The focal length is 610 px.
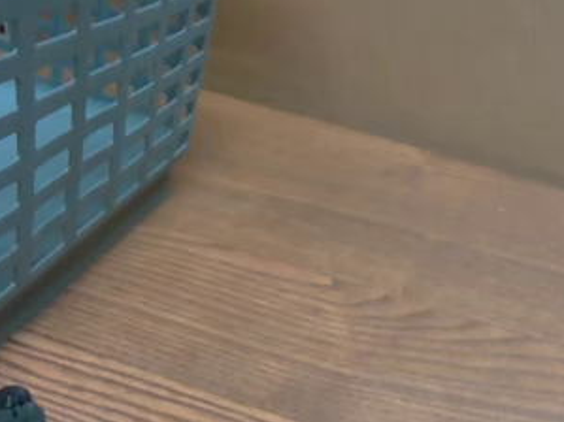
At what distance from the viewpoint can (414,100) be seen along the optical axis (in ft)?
2.036

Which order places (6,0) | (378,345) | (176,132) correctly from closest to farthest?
(6,0) → (378,345) → (176,132)

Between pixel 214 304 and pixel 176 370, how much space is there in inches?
2.22

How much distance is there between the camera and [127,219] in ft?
1.400

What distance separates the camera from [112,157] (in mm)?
343

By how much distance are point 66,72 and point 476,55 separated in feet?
1.341

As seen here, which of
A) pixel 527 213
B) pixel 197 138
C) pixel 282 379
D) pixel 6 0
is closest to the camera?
pixel 6 0

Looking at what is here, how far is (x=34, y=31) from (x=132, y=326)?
170 millimetres

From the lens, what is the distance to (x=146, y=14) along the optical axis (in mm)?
322

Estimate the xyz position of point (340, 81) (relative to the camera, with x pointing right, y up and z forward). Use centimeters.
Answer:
(6.3, 13.6, 64.2)

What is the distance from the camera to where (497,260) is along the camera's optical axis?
1.497ft

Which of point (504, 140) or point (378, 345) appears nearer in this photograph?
point (378, 345)

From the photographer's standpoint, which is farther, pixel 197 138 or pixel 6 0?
pixel 197 138

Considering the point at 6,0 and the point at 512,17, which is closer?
the point at 6,0

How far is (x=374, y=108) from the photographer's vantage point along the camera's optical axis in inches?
25.21

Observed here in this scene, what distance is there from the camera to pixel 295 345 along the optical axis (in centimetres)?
35.4

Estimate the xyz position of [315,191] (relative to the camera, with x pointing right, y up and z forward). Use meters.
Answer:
(0.030, 0.017, 0.515)

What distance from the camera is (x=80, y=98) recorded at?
0.960ft

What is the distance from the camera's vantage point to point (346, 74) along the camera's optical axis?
637mm

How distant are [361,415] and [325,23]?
0.427 m

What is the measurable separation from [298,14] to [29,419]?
0.581 meters

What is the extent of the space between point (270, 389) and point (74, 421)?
0.093 metres

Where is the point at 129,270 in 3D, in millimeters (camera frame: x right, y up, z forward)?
(-92, -37, 395)
